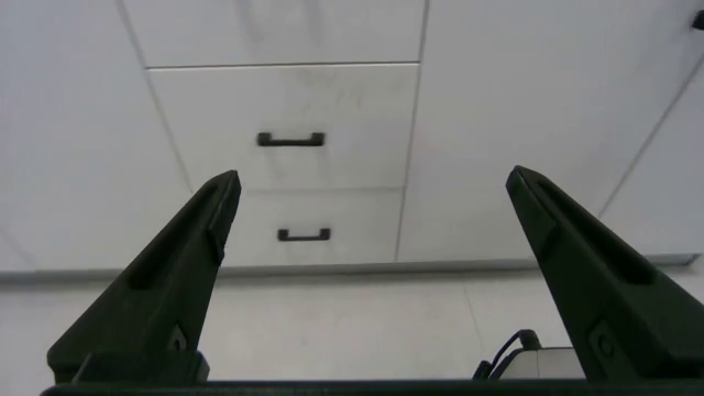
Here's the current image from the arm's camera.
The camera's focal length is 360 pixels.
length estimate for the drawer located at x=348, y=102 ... 37.5 cm
